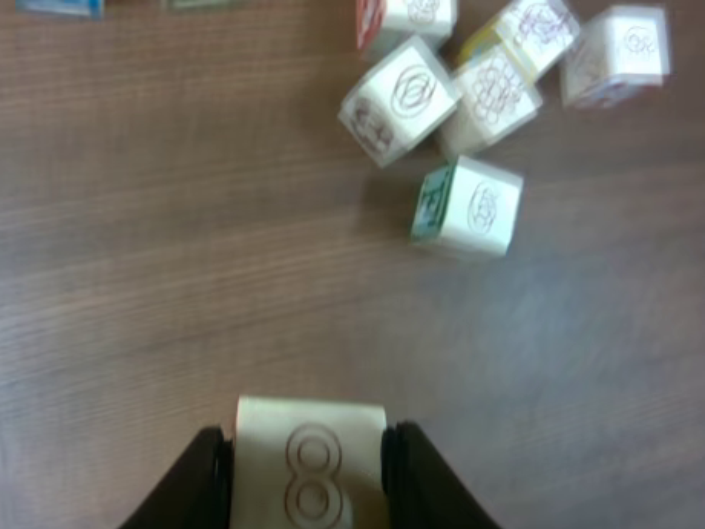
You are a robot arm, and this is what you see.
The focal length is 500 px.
How much jaw opening does the plain-faced cube at column 403, row 98 require?
Options: 4 centimeters | 2 centimeters | 3 centimeters | 7 centimeters
4 centimeters
Find the real distance, not the image one, between the cream cube at column 379, row 39 and the plain-faced cube at column 403, row 98.
Options: 3 centimeters | 2 centimeters
3 centimeters
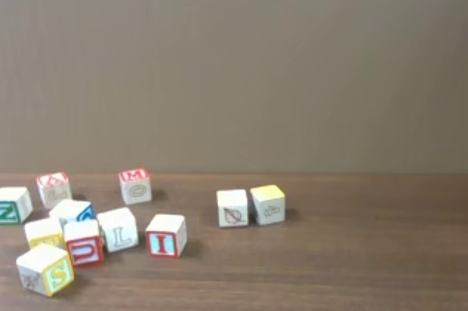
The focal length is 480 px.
How much jaw opening does the lettered cube at column 45, row 265 require?
Options: 3 centimeters | 5 centimeters
5 centimeters
Find the real distance, not the image one, between the plain-faced cube at column 51, row 182 and the cream cube at column 117, row 219.
Options: 13 centimeters | 25 centimeters
13 centimeters
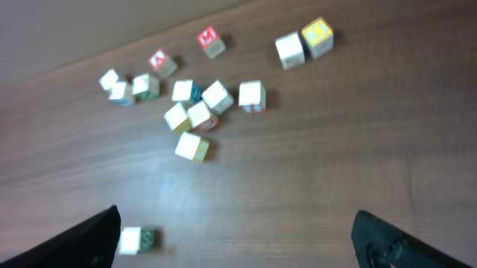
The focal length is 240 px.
How much jaw opening does the cream cube at column 218, row 97 require? No need to be exact.
3 centimeters.
Find the real distance, not the image one, between the cream cube at column 218, row 97 and the plain-faced cube at column 287, row 43.
Options: 7 centimeters | 12 centimeters | 4 centimeters
12 centimeters
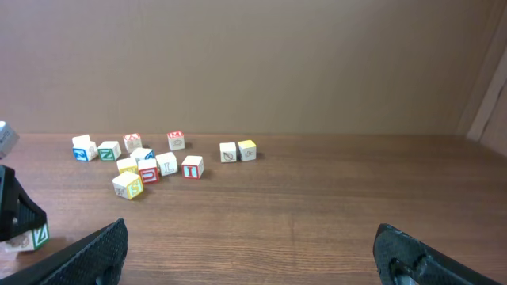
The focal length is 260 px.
Find the real distance, not the image one, between the lettered cube at column 127, row 183 and the cream cube at column 166, row 158.
Options: 5 centimeters | 8 centimeters
8 centimeters
